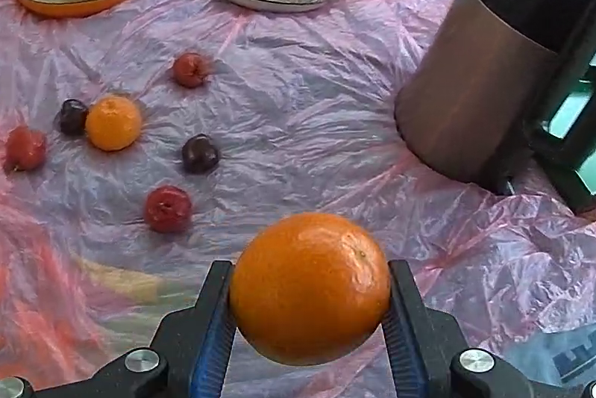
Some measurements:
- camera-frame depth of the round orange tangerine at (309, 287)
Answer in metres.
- 0.096 metres.
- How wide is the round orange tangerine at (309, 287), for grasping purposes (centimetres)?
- 3.8 centimetres.
